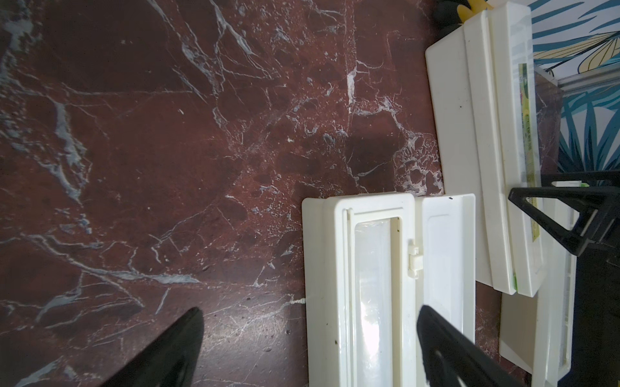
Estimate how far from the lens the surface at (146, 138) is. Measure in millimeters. 178 mm.
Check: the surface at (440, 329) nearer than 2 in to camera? No.
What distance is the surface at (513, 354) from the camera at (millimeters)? 412 mm.
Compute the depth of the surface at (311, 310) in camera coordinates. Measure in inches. 9.2 in.
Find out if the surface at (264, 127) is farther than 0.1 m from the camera Yes.
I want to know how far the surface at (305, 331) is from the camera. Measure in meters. 0.248 m.
